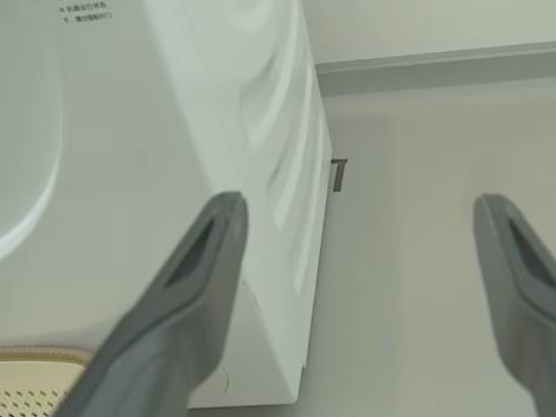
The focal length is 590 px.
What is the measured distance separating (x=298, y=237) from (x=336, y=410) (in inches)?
7.05

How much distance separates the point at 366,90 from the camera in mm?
1080

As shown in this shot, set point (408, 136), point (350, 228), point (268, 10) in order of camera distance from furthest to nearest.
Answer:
point (408, 136) → point (350, 228) → point (268, 10)

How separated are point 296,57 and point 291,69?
48mm

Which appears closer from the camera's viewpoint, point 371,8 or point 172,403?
point 172,403

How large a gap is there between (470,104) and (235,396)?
0.647 m

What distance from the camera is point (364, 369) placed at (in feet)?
1.976

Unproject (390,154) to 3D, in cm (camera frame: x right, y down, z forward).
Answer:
(17.2, -8.7, 89.3)

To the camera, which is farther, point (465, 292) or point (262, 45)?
point (465, 292)

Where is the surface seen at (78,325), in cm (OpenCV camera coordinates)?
(-16.8, 9.7, 50.1)

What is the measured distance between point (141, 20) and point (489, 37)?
2.389 feet

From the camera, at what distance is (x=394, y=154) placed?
2.925 feet

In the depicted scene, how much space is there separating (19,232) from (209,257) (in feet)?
1.308

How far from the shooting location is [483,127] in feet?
2.939

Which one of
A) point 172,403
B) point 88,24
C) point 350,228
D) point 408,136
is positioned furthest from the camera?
point 408,136

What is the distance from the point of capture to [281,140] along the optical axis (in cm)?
58.9

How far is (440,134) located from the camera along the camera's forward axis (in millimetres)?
909

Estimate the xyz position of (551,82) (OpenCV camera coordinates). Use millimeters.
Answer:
(464, -218, 946)

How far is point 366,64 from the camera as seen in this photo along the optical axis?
0.959 metres

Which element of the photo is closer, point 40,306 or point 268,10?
point 40,306

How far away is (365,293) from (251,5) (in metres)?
0.351

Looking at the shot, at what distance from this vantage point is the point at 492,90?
972 mm

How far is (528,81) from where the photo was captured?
96.9 centimetres
